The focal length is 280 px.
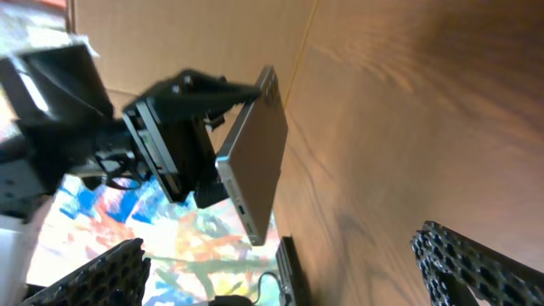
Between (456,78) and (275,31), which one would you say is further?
(275,31)

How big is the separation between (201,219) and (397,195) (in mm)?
878

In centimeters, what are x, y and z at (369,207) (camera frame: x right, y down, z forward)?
(13.2, 7.4, 36.4)

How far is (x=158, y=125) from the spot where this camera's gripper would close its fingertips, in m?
0.15

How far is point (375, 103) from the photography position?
39.3cm

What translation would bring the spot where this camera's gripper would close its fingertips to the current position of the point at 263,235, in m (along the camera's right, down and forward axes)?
(-0.004, 0.020, 0.088)

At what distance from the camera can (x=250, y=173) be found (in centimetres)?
17.6

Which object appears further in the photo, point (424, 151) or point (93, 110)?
point (424, 151)

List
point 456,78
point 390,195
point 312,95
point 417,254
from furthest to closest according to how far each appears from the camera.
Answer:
point 312,95, point 390,195, point 456,78, point 417,254

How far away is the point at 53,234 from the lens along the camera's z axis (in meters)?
1.03

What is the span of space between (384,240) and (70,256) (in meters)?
1.23

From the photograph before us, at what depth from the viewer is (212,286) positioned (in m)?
1.24

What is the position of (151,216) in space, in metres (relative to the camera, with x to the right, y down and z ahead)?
(-0.444, 0.244, 1.038)

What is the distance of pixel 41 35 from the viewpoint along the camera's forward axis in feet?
2.24

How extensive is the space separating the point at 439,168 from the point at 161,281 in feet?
4.08

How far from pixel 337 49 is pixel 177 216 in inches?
32.65

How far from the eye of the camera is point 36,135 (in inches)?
9.41

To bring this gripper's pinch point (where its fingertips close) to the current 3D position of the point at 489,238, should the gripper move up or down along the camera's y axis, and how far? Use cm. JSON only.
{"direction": "down", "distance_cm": 3.3}

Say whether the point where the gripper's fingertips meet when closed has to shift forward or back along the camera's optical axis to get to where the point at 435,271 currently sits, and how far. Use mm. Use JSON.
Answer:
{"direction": "back", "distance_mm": 18}

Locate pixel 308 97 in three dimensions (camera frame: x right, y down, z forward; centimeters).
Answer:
(9.3, -13.1, 66.4)

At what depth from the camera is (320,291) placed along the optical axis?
451mm

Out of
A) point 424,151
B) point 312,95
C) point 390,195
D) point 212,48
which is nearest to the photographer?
point 424,151

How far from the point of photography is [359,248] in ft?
1.21

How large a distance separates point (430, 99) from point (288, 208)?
0.43 m

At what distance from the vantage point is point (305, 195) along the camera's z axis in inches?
22.71

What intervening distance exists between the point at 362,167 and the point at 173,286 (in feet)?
3.74

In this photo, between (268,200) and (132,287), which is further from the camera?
(268,200)
